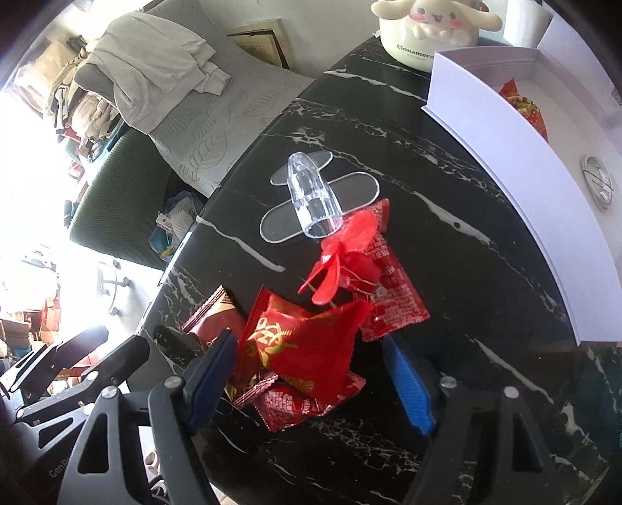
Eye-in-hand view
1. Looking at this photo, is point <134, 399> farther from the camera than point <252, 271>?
No.
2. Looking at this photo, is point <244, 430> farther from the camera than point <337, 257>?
Yes.
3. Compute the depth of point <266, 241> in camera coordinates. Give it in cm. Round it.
It's 15 cm away.
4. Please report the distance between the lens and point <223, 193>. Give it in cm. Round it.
It's about 17 cm away.
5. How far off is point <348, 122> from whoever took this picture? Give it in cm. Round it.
It's roughly 15 cm from the lens.
